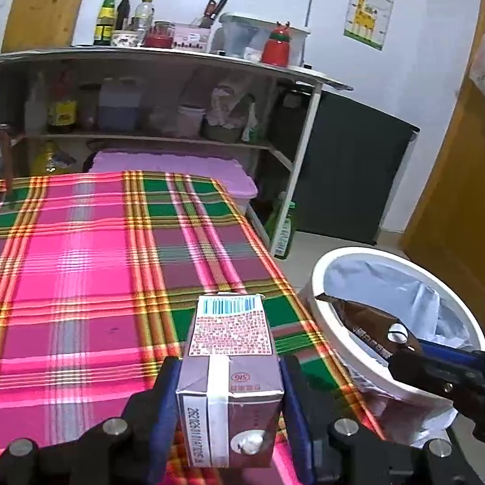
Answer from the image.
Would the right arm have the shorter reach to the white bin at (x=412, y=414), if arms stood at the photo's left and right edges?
Yes
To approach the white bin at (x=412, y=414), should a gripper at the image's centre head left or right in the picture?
Right
